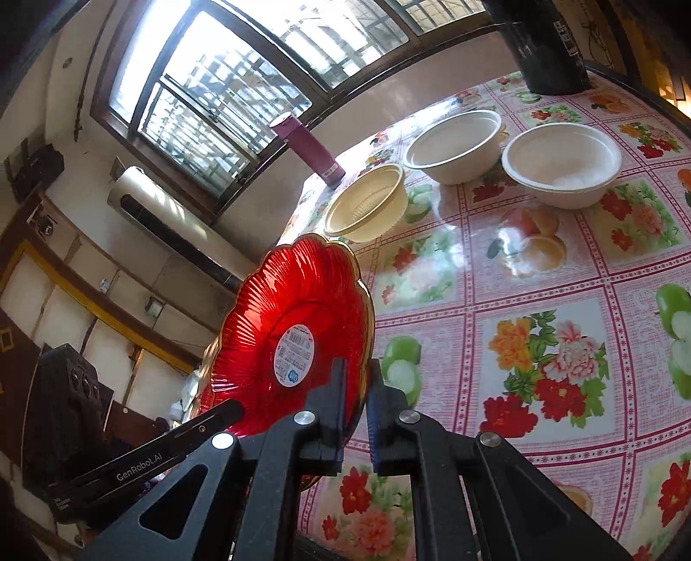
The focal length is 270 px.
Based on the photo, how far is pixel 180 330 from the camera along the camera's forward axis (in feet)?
5.85

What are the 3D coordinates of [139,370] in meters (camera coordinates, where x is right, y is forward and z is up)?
(-1.638, 1.503, -0.565)

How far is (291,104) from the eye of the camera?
124.4cm

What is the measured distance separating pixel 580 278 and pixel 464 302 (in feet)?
0.35

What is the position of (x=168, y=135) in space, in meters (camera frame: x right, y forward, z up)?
(-1.442, 1.413, 1.264)

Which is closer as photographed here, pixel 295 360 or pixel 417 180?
pixel 295 360

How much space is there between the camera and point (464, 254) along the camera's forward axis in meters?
0.25

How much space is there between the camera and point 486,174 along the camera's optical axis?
28.1cm

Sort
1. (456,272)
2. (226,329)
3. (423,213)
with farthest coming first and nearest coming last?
1. (423,213)
2. (456,272)
3. (226,329)

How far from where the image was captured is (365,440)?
7.94 inches

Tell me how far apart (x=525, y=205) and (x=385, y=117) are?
3.959 ft

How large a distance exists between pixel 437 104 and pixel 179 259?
213.9 cm

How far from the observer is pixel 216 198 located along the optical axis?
194.4 centimetres

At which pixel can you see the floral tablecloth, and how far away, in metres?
[540, 311], 0.165 metres

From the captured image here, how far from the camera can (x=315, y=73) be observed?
42.04 inches

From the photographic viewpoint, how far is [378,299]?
0.29 m

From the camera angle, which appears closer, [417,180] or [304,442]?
[304,442]

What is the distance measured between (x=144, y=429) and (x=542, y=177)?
2421 millimetres
